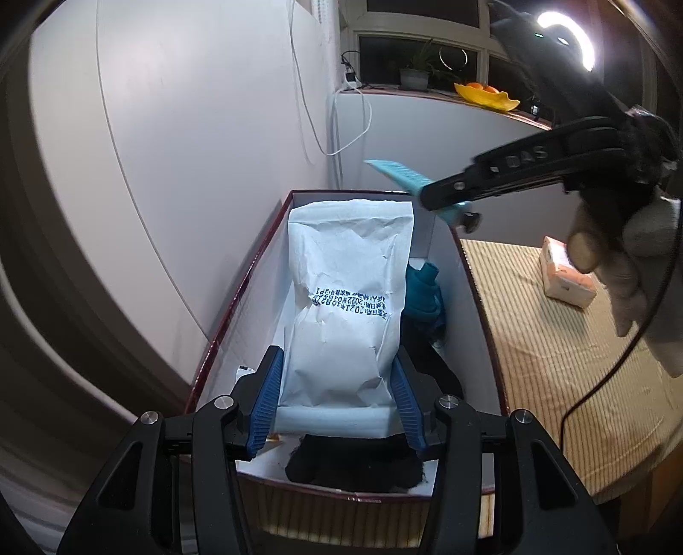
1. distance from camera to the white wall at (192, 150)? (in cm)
~13.2 centimetres.
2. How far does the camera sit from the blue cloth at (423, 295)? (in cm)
~24.4 centimetres.
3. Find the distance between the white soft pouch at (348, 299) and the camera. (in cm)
~12.5 centimetres.
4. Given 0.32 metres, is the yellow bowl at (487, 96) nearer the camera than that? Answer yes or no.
No.
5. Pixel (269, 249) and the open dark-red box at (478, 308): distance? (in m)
~0.196 metres.
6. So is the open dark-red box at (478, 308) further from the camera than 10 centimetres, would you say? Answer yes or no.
Yes.
